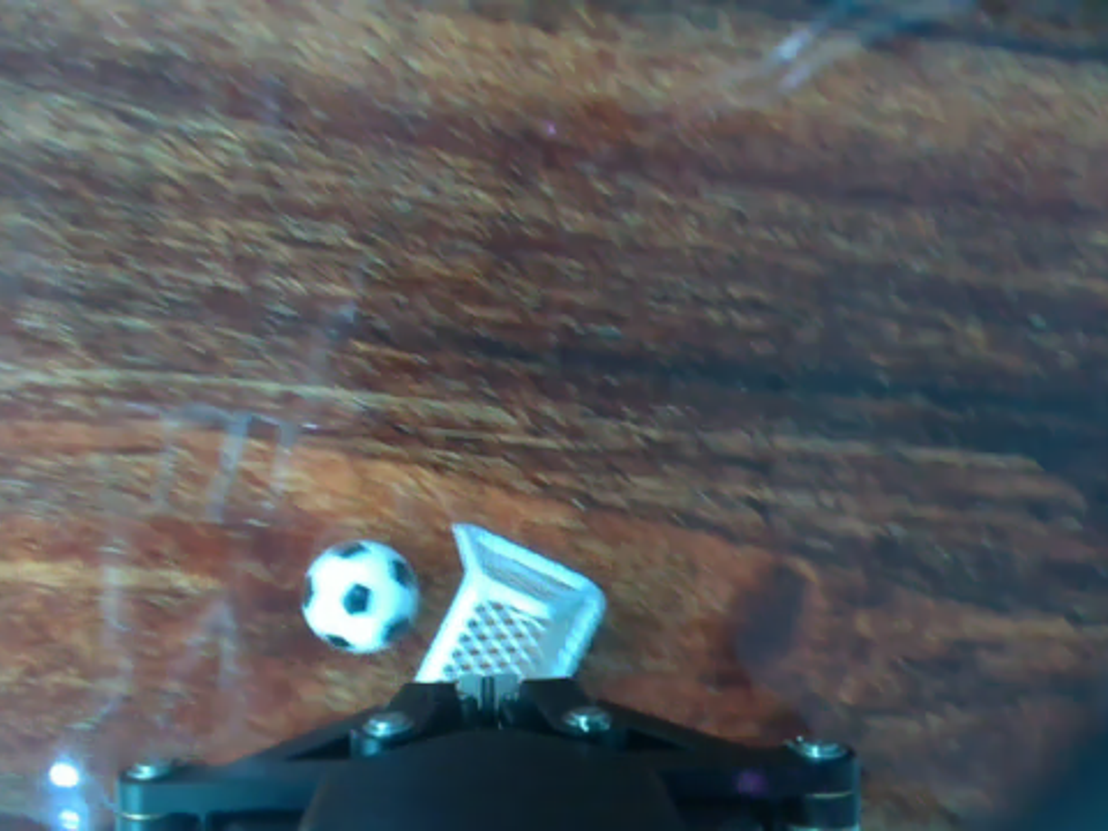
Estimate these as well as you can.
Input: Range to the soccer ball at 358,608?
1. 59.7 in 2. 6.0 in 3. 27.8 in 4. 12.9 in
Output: 4.
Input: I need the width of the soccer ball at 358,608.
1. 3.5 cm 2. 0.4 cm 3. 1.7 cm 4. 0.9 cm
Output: 1.
